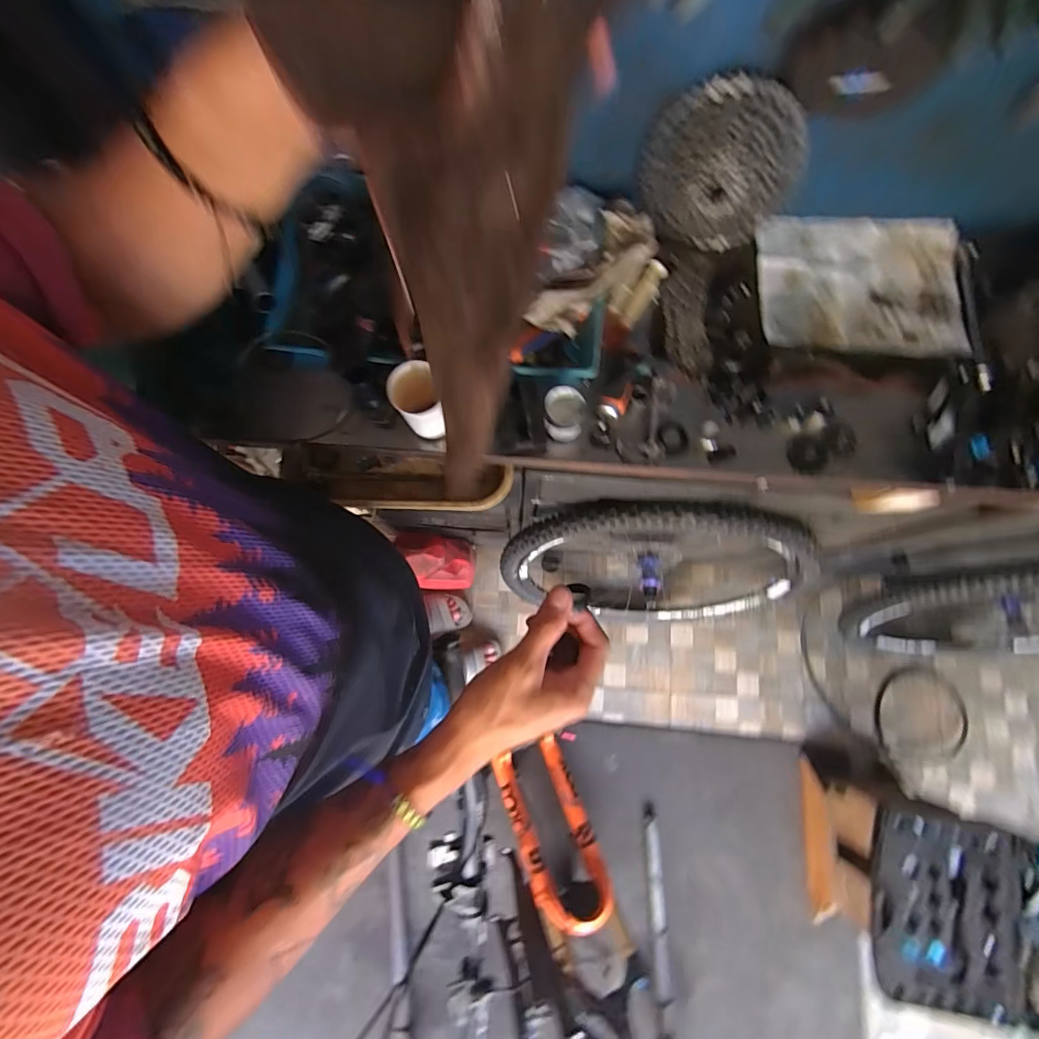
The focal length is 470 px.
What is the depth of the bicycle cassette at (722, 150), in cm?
61.6
